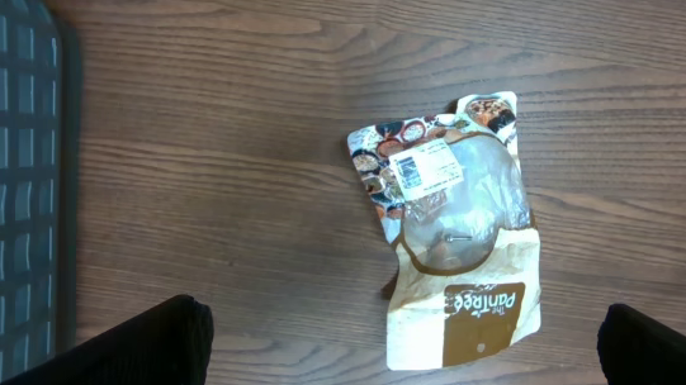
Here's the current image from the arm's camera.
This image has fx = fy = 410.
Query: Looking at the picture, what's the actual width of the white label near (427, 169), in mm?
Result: 47
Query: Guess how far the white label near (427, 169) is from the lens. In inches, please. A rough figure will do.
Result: 12
